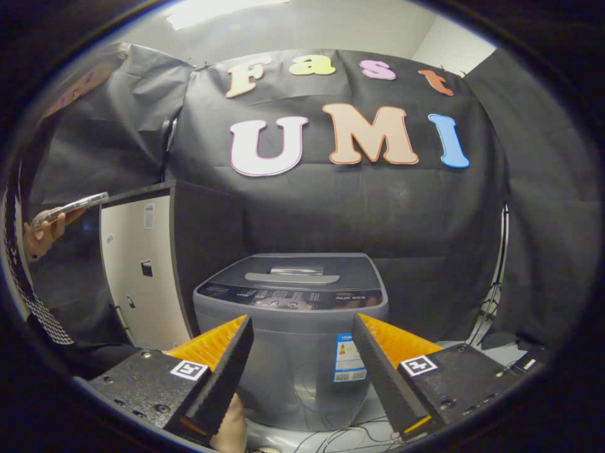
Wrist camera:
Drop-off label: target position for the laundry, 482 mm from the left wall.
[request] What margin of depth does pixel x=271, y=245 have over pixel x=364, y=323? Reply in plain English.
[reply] 31.6 centimeters, approximately.
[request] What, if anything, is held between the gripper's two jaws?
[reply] The gripper's jaws are open and hold nothing.
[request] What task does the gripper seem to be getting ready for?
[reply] It seems to be approaching the washing machine, perhaps to open its lid or use its controls.
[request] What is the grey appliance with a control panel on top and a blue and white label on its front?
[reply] A top-loading washing machine
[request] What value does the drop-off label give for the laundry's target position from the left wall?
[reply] The label gives 482 mm from the left wall.
